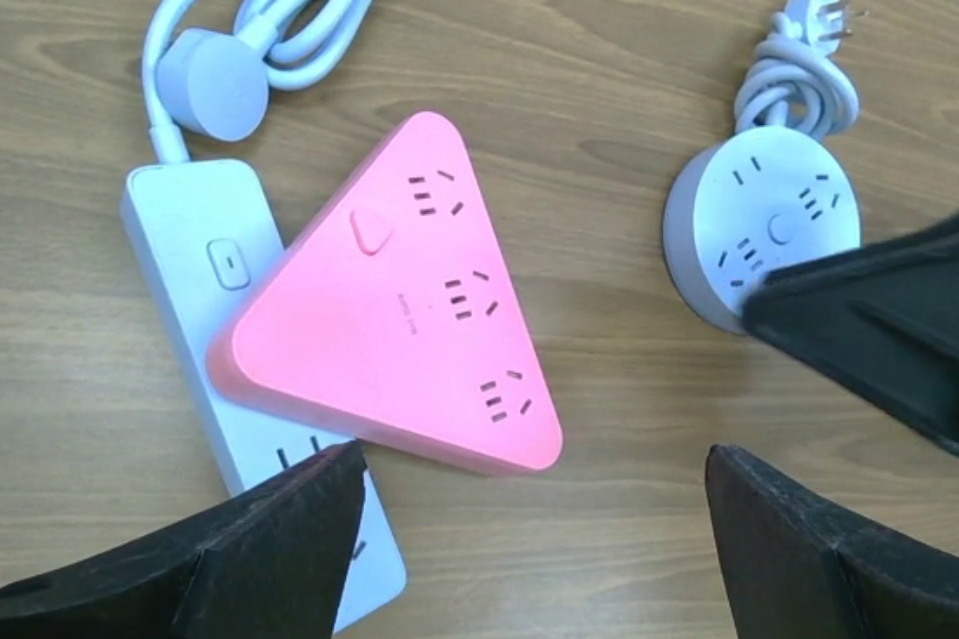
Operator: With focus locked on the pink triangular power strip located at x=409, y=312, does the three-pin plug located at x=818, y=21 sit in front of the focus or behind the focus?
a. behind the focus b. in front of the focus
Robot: a
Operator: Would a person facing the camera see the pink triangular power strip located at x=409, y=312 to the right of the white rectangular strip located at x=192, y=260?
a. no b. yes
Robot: a
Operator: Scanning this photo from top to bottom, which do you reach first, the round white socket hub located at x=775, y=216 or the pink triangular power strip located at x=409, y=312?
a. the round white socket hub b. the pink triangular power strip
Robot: a
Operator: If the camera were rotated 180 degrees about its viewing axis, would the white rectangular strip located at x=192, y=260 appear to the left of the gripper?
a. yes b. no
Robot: b
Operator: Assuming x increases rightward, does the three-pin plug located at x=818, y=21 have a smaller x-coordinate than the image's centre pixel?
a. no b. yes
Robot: a
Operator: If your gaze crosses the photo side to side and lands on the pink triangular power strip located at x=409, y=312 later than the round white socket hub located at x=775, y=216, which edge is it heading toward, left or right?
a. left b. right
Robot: a
